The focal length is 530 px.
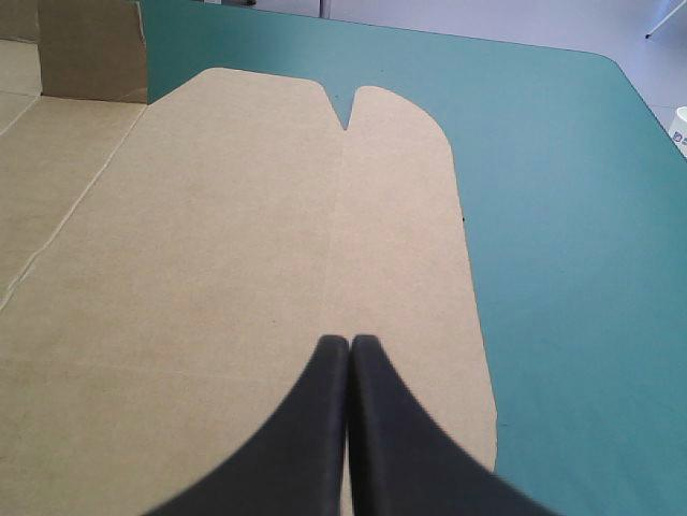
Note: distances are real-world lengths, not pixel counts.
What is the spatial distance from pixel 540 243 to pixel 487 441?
0.598 feet

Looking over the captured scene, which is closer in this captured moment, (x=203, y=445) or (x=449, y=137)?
(x=203, y=445)

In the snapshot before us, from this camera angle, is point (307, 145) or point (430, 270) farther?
point (307, 145)

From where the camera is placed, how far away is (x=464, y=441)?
0.28 m

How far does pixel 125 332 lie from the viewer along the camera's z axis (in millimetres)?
305

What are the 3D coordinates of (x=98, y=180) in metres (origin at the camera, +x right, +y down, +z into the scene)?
(-0.185, -0.040, 0.404)

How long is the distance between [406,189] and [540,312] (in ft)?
0.49

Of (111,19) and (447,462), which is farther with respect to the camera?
(111,19)

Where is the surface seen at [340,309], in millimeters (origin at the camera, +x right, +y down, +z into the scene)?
(-1, 49, 339)

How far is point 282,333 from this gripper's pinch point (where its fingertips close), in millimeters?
202

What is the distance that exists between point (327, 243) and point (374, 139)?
0.510ft

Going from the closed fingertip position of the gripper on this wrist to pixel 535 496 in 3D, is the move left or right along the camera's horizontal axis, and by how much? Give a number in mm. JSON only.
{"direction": "right", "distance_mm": 94}

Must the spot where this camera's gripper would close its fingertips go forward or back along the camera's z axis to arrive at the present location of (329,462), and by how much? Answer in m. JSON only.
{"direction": "back", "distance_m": 0.051}

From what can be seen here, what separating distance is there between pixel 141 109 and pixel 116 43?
0.06 metres

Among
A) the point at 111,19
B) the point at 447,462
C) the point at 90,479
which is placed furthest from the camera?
the point at 111,19

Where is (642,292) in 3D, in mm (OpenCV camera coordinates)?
(217, 43, 387)

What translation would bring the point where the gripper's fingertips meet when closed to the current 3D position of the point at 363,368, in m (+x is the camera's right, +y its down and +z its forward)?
(0.003, -0.007, -0.022)

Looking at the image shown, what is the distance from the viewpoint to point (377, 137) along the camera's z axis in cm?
50.4

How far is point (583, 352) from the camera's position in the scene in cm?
34.0

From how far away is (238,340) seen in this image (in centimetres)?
31.1

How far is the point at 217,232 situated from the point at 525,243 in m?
0.23

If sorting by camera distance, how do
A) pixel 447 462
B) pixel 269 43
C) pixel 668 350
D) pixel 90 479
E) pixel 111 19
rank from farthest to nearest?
pixel 269 43
pixel 111 19
pixel 668 350
pixel 90 479
pixel 447 462

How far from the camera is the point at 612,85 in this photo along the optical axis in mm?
656

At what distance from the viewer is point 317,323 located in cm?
32.8

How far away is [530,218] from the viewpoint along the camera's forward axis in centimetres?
43.7

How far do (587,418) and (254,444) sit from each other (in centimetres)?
28.3

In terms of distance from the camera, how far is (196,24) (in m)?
0.65
